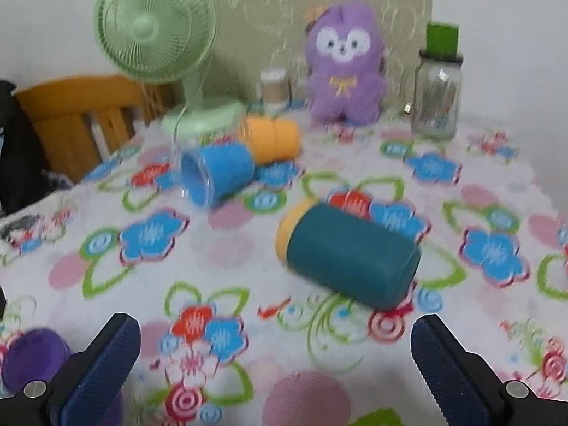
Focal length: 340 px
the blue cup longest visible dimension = 9 centimeters
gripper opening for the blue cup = 7 centimeters
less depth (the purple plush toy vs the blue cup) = The blue cup
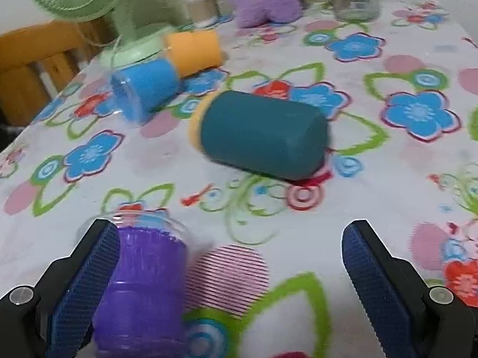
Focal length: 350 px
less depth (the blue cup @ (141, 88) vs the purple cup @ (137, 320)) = The purple cup
